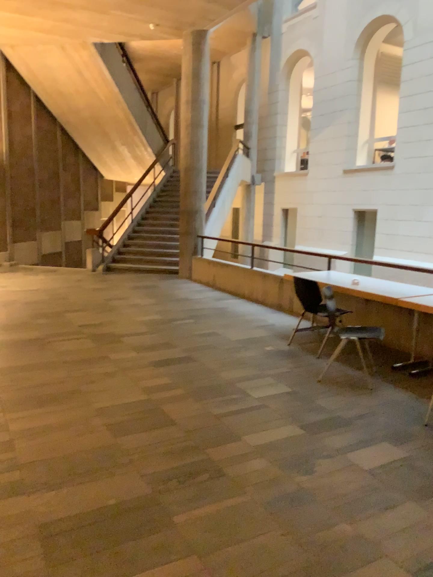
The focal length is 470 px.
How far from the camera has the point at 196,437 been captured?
319 centimetres

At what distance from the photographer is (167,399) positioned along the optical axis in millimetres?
3793

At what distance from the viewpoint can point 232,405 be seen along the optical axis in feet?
12.2

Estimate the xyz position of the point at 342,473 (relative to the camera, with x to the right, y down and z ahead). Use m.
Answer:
(0.74, 1.10, 2.80)

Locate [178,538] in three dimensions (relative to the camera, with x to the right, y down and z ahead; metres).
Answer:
(-0.18, 1.18, 2.22)

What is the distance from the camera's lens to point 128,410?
356cm

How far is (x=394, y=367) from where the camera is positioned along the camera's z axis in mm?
4660

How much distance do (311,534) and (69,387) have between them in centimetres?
239

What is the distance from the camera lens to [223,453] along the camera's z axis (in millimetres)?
2994

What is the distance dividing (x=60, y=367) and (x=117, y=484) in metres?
2.00

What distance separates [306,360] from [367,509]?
239 centimetres

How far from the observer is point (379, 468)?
285cm

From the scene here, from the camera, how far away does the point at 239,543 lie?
2.20m

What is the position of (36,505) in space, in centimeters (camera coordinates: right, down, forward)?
(-93, 112, 243)

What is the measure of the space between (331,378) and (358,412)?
2.28 feet

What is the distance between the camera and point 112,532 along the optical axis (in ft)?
7.38
